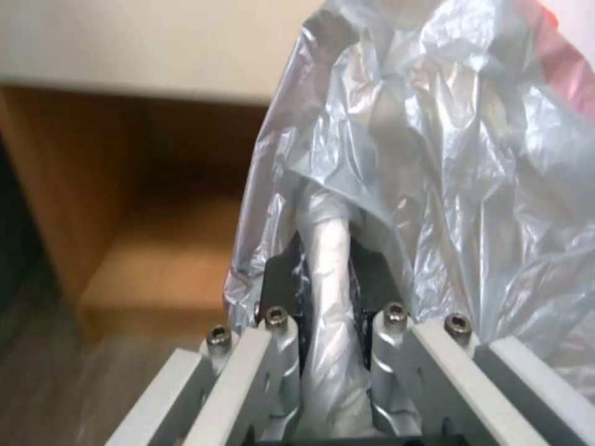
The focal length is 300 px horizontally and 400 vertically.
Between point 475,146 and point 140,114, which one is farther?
point 140,114

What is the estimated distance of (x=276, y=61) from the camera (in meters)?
0.258

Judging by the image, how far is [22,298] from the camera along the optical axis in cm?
45.1

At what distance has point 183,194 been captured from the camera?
1.782ft

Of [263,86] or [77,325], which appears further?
[77,325]

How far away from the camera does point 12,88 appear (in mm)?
267

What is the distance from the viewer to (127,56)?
25.0 cm

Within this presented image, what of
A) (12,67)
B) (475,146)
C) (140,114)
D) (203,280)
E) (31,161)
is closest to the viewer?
(475,146)

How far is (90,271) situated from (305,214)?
397 mm

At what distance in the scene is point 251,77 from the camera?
26.3 centimetres

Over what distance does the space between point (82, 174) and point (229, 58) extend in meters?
0.248

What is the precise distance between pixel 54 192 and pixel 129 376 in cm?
19.8

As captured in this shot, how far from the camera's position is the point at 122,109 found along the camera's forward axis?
1.523 ft

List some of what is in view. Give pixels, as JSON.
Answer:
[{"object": "bag", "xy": [428, 168]}]

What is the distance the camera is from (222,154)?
2.013 feet

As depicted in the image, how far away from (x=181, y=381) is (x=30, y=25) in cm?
28.5

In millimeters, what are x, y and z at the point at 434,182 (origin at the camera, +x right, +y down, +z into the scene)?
(62, -16, 137)

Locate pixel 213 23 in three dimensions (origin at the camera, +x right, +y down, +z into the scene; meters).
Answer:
(-0.069, -0.125, 0.242)
